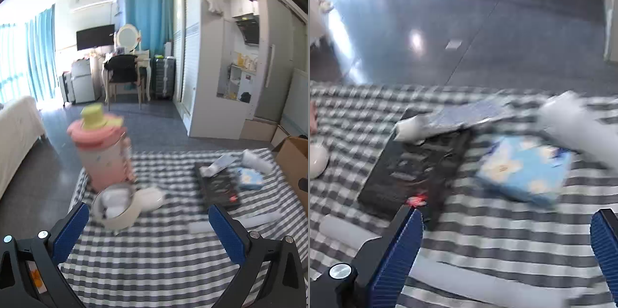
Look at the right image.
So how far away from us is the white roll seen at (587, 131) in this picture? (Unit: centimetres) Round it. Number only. 27
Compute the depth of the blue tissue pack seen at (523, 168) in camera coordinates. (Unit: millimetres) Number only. 264
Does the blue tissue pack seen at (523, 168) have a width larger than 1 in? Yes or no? Yes.
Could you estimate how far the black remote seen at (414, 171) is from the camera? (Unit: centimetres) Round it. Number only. 27
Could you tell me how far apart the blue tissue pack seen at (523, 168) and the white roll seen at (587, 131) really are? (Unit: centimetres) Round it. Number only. 7
